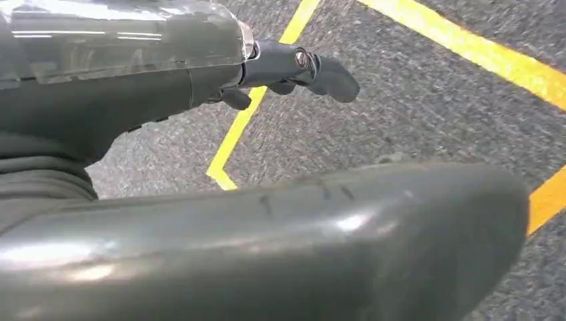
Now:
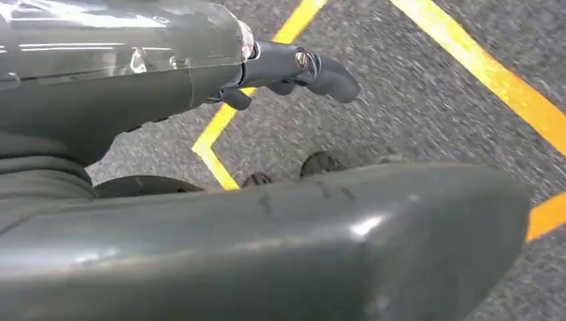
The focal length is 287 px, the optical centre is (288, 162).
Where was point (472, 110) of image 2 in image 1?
[462, 85]
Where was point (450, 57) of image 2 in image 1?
[430, 41]
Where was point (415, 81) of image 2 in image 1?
[401, 70]
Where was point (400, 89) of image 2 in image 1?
[388, 80]
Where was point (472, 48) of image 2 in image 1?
[450, 28]
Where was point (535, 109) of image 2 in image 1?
[527, 72]
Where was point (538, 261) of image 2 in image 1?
out of view
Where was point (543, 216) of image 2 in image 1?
out of view
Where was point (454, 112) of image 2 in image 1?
[445, 91]
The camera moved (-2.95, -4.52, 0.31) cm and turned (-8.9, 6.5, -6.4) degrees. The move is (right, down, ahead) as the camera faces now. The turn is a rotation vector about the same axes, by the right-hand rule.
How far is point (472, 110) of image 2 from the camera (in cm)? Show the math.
Match in image 1: (462, 85)
Lens distortion: small
Corrected for the turn = (462, 85) rotated by (8.9, -6.5, 6.4) degrees = (437, 60)
Parallax in y = 60 − 110 = -50 px
Pixels from centre = 60 − 162 = -102 px
Depth = (focal length × move down − pixels from centre × move ahead) ÷ parallax = (287 × (-4.52) − (-102) × 0.31) ÷ (-50) = (-1297.24 − (-31.62)) ÷ (-50) = -1265.62 ÷ (-50) = 25.3 cm
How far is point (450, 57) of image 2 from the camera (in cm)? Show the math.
Match in image 1: (430, 41)
Lens distortion: small
Corrected for the turn = (430, 41) rotated by (8.9, -6.5, 6.4) degrees = (416, 8)
Parallax in y = 8 − 57 = -49 px
Pixels from centre = 8 − 162 = -154 px
Depth = (focal length × move down − pixels from centre × move ahead) ÷ parallax = (287 × (-4.52) − (-154) × 0.31) ÷ (-49) = (-1297.24 − (-47.74)) ÷ (-49) = -1249.5 ÷ (-49) = 25.5 cm
